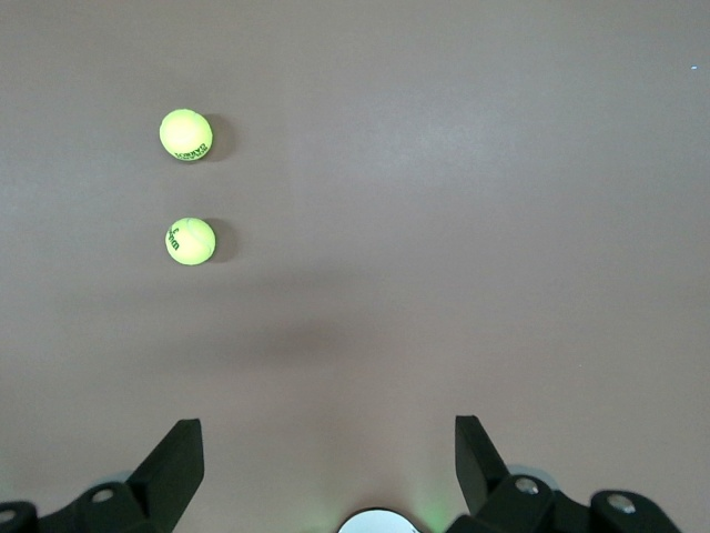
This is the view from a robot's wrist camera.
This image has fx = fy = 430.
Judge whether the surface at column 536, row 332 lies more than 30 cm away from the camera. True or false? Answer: true
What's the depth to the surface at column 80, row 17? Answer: 60.2 cm
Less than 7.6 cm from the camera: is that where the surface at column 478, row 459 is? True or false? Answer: false
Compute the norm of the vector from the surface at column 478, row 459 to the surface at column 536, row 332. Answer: 60.4 cm
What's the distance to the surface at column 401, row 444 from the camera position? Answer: 70.4 cm
